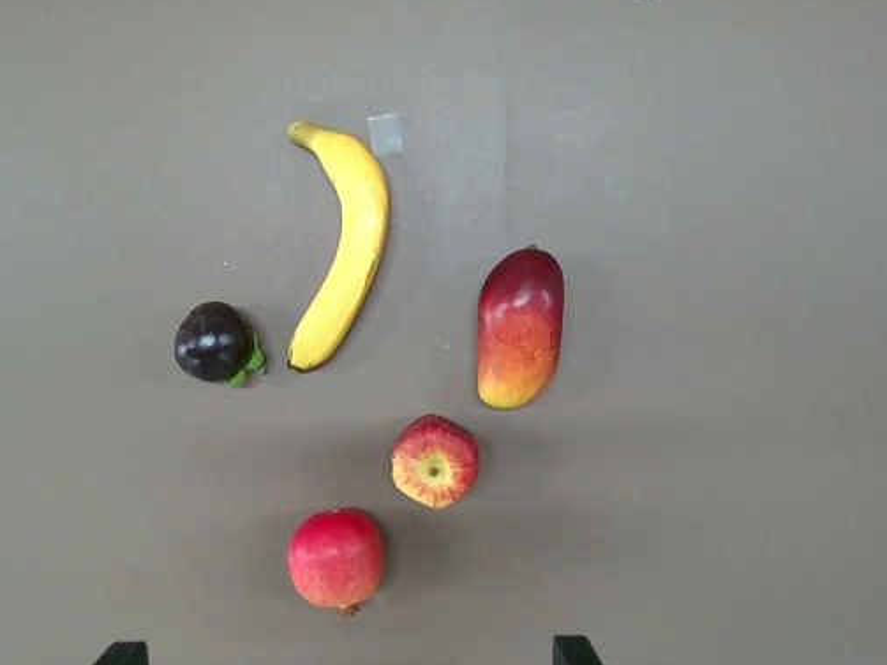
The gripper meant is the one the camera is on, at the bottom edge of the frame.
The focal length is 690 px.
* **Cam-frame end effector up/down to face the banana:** up
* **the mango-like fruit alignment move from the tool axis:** right: 100 mm, then up: 111 mm
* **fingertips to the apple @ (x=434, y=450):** 355 mm
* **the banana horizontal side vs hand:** left
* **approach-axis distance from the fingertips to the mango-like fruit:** 336 mm
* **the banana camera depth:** 510 mm
